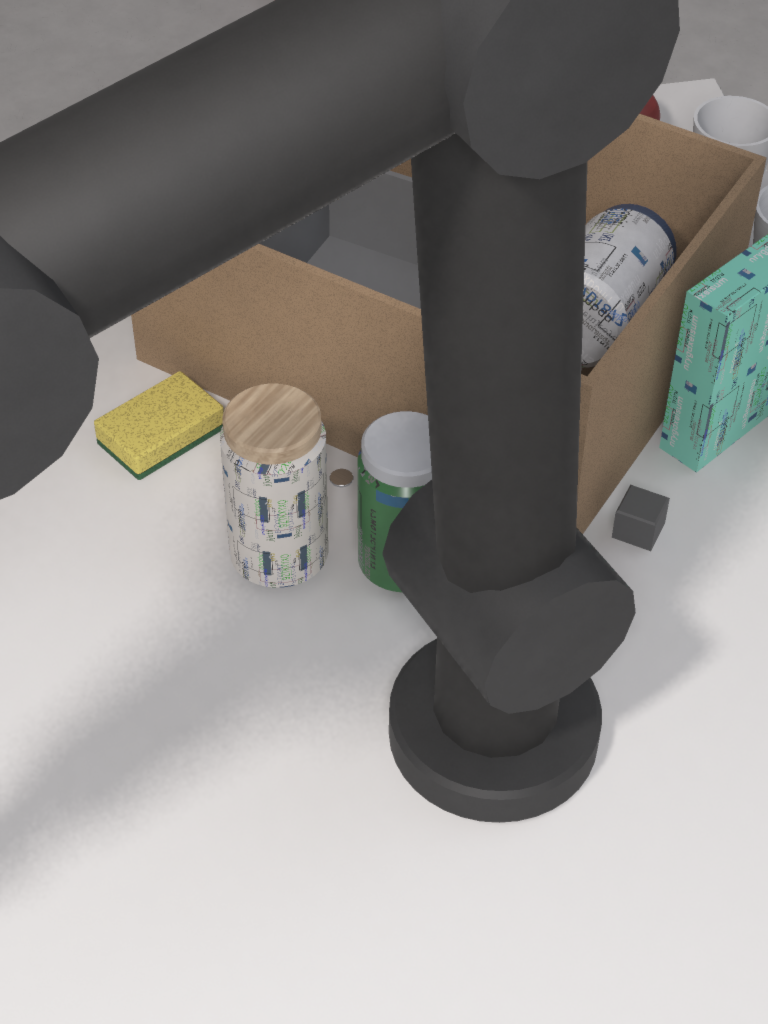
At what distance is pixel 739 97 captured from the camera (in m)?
1.519

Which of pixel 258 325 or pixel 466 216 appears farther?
pixel 258 325

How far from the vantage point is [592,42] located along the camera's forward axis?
728 millimetres

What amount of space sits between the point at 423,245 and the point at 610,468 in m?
0.503

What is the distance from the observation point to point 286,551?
1257 millimetres

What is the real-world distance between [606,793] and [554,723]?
6.0cm

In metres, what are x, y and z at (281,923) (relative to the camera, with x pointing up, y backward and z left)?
(-0.258, -1.109, 0.064)

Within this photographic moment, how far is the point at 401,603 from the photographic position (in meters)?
1.284

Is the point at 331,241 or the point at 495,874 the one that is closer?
the point at 495,874

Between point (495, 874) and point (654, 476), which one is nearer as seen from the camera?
point (495, 874)

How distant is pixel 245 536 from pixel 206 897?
0.863 ft

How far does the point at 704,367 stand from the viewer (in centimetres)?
130.1

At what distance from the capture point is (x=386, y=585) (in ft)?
4.202

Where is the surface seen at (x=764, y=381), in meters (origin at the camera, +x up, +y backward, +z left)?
(0.101, -1.369, -0.295)

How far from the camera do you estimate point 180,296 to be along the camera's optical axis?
1.369 m

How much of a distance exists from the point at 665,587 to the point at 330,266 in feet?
1.425

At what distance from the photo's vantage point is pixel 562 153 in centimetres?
76.3
